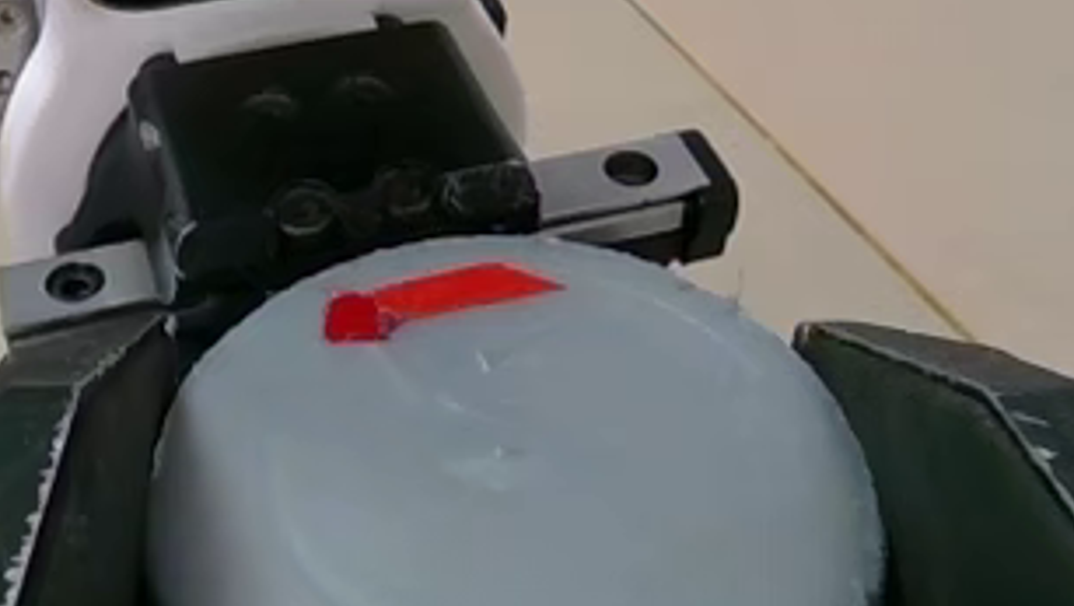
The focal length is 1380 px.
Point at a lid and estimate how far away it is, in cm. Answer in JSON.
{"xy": [509, 569], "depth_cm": 8.3}
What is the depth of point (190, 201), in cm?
12.9
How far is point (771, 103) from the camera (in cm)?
49.8
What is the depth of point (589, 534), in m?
0.085
